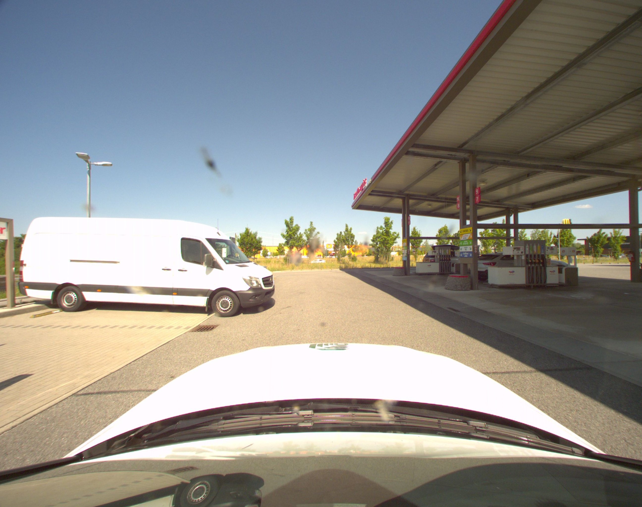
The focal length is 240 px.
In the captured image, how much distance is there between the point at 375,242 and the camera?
132 feet

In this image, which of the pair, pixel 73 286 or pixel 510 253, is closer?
pixel 73 286

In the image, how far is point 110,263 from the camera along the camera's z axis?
6515 millimetres

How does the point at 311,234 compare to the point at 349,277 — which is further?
the point at 311,234

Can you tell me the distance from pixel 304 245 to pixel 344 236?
7.82 metres

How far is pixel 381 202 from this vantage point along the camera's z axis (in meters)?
20.8

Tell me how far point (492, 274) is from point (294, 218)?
24172 mm

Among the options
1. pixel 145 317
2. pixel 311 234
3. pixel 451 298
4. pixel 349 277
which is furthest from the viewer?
pixel 311 234

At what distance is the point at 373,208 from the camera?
22590mm

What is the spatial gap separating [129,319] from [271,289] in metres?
3.48

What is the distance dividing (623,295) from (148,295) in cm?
1470

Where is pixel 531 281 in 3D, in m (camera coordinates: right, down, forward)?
(8.67, 1.22, 10.10)

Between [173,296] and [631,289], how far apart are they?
15.9 m

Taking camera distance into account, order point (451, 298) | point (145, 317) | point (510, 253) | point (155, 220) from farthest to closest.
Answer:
point (510, 253)
point (451, 298)
point (155, 220)
point (145, 317)

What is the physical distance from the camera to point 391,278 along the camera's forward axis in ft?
51.5

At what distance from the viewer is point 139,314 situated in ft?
20.8

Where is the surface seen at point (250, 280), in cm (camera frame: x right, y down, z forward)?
(-199, 75, 638)

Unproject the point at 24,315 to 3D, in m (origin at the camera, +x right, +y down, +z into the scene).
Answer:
(-7.69, 1.60, 6.14)

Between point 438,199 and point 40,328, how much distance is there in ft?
63.3

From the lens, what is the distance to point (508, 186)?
570 inches

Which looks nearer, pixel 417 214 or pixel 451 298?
pixel 451 298

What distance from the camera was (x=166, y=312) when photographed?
21.7 ft

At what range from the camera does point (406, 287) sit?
11140mm
